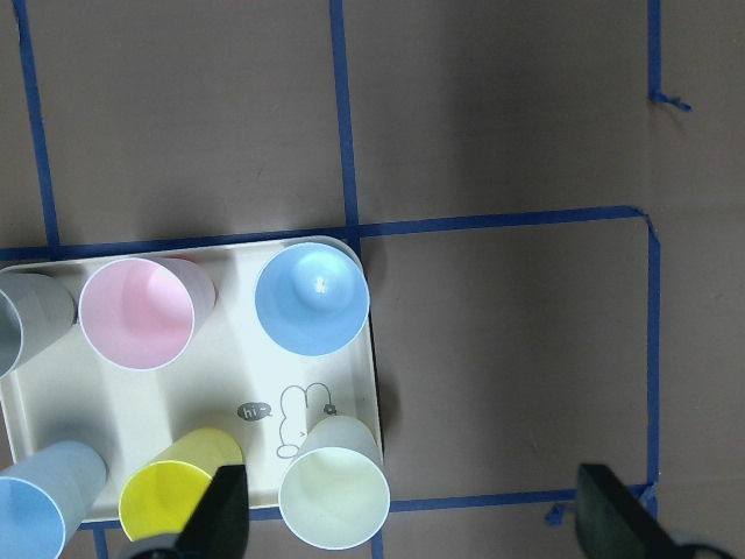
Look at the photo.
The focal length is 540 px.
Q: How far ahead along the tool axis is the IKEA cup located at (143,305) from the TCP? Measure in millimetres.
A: approx. 260mm
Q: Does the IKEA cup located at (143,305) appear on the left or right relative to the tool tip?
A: left
